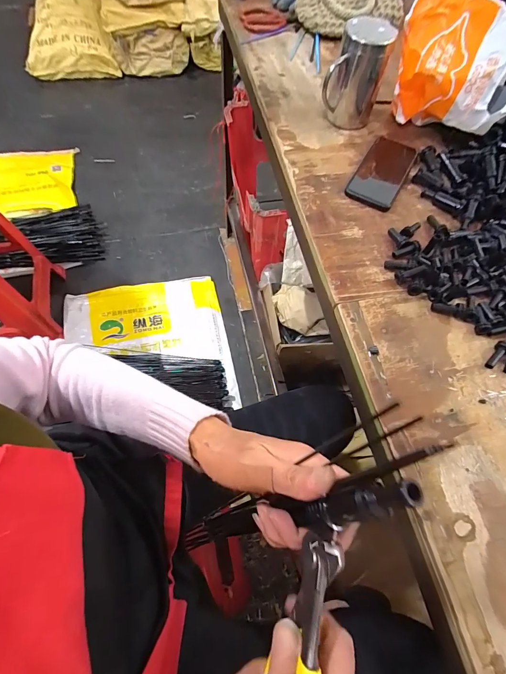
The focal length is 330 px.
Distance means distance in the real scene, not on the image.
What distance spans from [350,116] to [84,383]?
0.618 m

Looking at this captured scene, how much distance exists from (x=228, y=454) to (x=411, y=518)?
0.222 m

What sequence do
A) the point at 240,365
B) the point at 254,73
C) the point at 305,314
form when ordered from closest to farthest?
the point at 254,73 < the point at 305,314 < the point at 240,365

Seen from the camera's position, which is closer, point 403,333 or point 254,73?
point 403,333

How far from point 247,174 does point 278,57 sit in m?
0.417

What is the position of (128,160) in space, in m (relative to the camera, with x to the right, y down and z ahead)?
(-0.586, -0.819, 1.634)

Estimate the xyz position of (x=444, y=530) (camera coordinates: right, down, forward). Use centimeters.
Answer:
(19.0, 19.4, 30.5)

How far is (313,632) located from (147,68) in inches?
93.52

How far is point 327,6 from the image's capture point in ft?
2.344

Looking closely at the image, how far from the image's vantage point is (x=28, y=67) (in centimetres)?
172.1

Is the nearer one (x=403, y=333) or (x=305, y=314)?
(x=403, y=333)

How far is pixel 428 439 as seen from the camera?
349 millimetres

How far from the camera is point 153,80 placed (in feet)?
6.201

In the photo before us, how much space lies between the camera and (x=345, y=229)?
0.491 metres

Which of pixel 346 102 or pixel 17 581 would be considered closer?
pixel 17 581

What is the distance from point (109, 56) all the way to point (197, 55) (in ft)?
1.454

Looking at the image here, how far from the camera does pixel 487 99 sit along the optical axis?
0.514m

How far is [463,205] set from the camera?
0.499 meters

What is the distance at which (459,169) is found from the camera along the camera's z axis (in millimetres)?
549

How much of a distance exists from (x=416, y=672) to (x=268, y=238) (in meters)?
0.914

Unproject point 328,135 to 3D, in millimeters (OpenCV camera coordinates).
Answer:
(132, -342, 599)

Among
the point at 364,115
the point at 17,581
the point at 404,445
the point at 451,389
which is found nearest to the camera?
the point at 17,581

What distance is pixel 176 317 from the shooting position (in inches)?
48.25
